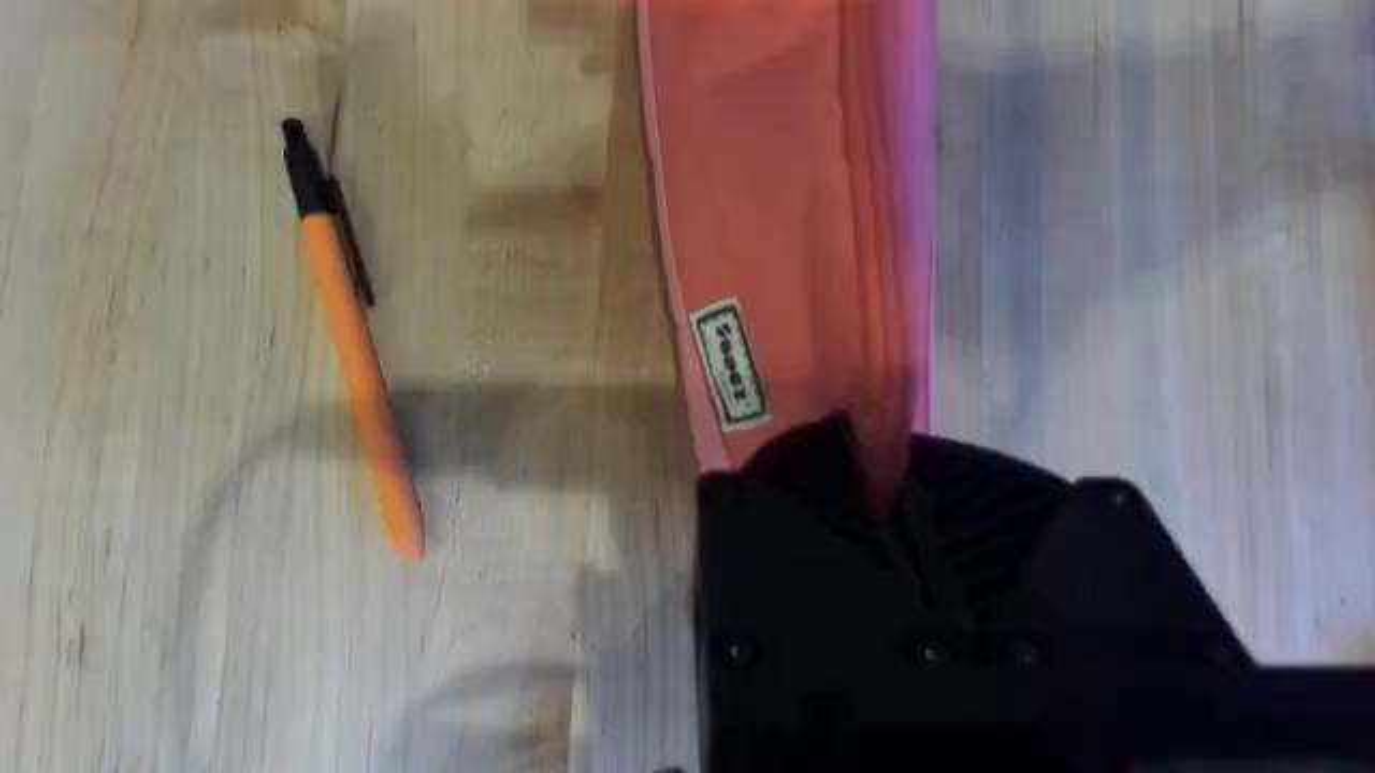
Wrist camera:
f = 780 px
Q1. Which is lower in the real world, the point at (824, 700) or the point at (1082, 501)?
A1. point at (1082, 501)

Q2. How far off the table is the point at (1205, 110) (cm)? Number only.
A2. 0.0

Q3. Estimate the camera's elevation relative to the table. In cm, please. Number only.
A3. 26.0

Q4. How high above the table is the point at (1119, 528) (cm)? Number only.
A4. 14.6

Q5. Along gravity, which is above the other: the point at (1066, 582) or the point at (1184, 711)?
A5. point at (1184, 711)

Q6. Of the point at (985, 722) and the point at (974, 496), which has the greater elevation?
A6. point at (985, 722)

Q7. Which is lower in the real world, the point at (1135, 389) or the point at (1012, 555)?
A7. point at (1135, 389)

